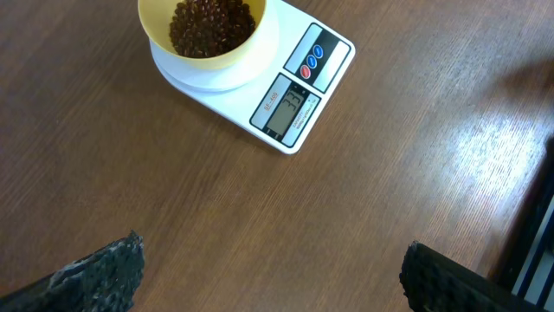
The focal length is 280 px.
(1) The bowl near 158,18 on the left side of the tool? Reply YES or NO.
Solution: YES
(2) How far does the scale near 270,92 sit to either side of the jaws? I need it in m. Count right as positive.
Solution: -0.007
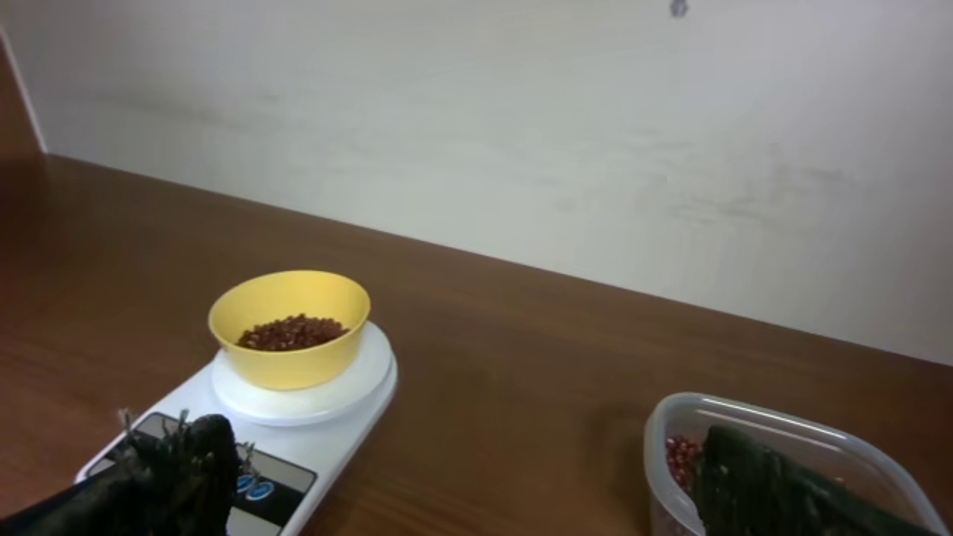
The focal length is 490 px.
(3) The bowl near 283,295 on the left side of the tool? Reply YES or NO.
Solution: YES
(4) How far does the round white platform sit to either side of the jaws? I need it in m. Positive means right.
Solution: -0.124
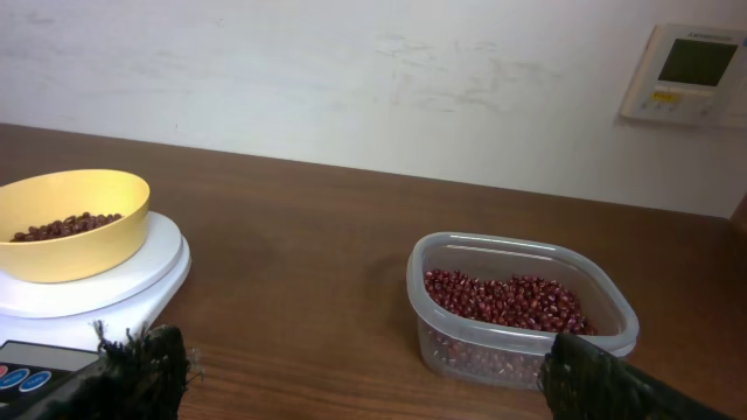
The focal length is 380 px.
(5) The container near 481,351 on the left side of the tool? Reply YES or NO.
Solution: NO
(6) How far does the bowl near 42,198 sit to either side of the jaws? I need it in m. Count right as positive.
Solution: -0.290
